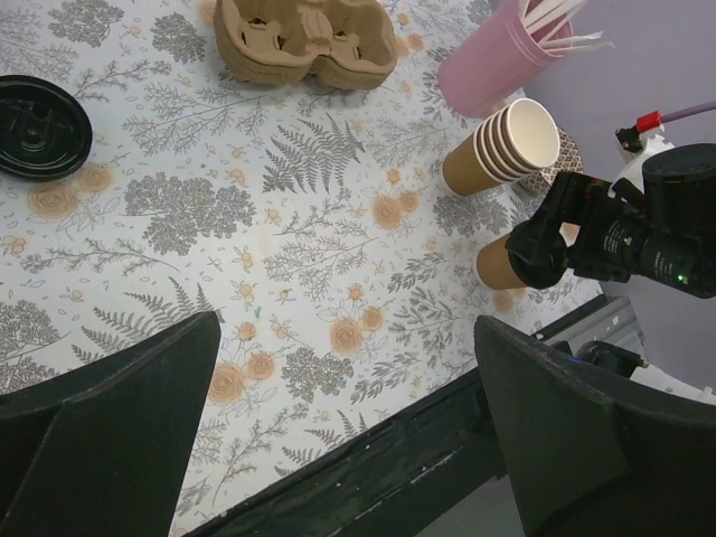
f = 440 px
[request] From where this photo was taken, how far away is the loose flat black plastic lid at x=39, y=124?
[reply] approximately 39.5 cm
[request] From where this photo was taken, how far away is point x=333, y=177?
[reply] approximately 54.9 cm
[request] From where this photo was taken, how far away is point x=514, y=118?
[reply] approximately 50.8 cm
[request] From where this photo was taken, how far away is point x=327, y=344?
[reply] approximately 50.1 cm
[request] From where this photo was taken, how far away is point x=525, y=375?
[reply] approximately 10.7 cm
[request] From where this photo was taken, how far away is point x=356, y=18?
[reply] approximately 53.8 cm
